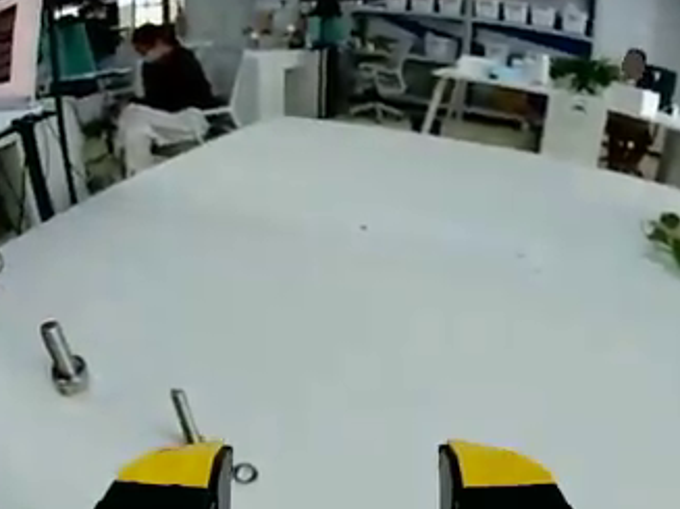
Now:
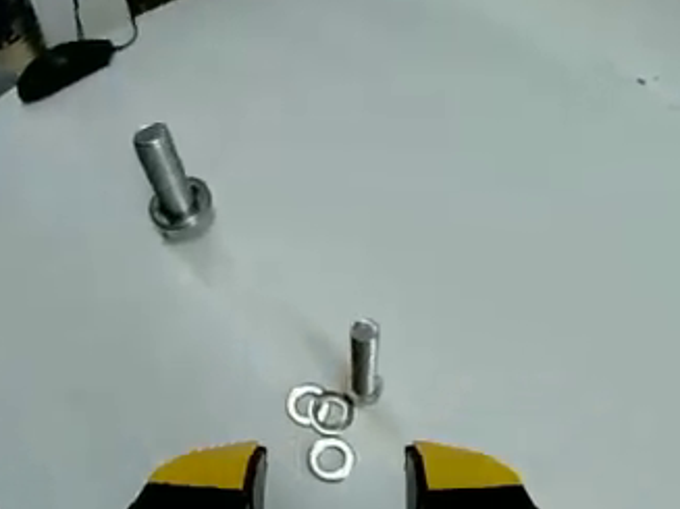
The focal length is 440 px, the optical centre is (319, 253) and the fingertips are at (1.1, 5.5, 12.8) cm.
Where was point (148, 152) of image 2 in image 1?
[49, 336]
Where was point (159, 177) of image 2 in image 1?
[56, 352]
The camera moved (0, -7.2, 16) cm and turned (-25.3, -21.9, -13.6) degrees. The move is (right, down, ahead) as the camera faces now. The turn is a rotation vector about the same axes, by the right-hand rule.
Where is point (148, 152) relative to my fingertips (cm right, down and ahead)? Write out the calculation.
Match in image 1: (49, 336)
Lens distortion: too large to triangulate
Estimated depth ≈ 19.4 cm
Right of the camera ≈ -8.1 cm
Down from the camera ≈ -4.8 cm
From the fingertips = (right, down, depth) − fingertips = (-8.1, -4.8, 19.4) − (1.1, 5.5, 12.8) = (-9.2, -10.3, 6.6) cm
If I closed now, would that point be between the fingertips? no
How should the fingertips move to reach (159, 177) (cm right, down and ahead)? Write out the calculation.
Match in image 1: (56, 352)
Lens distortion: too large to triangulate
Estimated depth ≈ 20.8 cm
Right of the camera ≈ -8.1 cm
Down from the camera ≈ -3.8 cm
From the fingertips = (right, down, depth) − fingertips = (-8.1, -3.8, 20.8) − (1.1, 5.5, 12.8) = (-9.2, -9.3, 8.0) cm
If I closed now, would that point be between the fingertips? no
